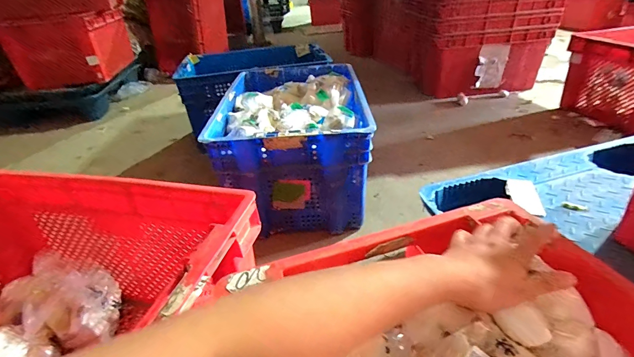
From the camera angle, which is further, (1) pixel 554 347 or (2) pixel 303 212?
(2) pixel 303 212

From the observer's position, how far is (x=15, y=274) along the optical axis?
759 millimetres

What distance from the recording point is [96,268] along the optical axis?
28.16 inches

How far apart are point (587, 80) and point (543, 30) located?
1.163ft

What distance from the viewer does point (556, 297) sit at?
352 millimetres

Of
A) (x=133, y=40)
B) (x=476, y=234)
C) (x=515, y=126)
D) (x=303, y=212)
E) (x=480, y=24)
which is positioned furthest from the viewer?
(x=133, y=40)

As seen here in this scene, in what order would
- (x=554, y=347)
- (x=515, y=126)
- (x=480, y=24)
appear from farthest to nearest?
(x=480, y=24) → (x=515, y=126) → (x=554, y=347)

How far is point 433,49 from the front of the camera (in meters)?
1.68

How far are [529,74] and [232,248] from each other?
1.81 meters

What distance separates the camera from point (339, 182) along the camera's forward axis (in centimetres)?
85.3

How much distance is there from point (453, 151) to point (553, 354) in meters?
1.06

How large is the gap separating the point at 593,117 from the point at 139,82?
2389 millimetres

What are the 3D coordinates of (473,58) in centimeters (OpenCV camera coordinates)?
(75.4, -57.6, 164.8)

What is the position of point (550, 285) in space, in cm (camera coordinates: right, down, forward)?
(22.3, 10.2, 32.6)

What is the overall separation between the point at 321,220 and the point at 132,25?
2.10 m

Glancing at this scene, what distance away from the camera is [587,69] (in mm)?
1389

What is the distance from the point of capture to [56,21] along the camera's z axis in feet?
4.64

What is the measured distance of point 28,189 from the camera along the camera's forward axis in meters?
0.71

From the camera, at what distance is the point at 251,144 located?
779 millimetres

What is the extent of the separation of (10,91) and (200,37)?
1.14 m

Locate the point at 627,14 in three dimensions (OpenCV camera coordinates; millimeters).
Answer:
(1857, -982, 2046)

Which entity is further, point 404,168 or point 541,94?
point 541,94
